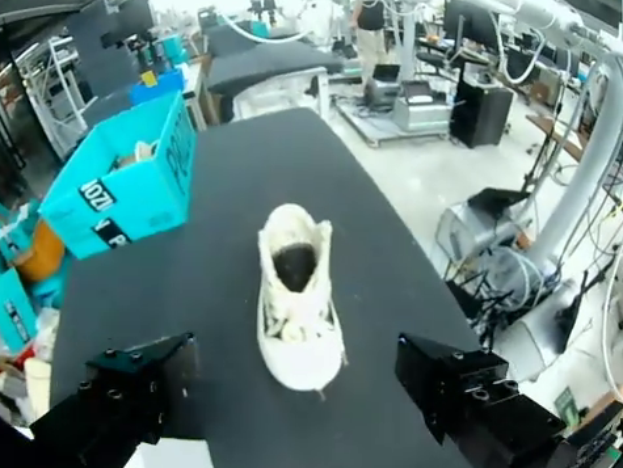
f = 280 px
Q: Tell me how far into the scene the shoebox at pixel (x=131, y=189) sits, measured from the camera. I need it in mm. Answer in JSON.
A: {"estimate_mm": 391}
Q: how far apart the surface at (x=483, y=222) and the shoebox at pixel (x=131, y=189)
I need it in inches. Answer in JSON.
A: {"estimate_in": 46.8}
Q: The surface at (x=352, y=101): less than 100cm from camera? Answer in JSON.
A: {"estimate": false}
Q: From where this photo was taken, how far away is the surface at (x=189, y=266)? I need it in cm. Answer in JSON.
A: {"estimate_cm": 42.5}
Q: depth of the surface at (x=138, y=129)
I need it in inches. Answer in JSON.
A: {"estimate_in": 25.9}
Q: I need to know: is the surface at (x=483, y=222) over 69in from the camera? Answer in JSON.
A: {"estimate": false}
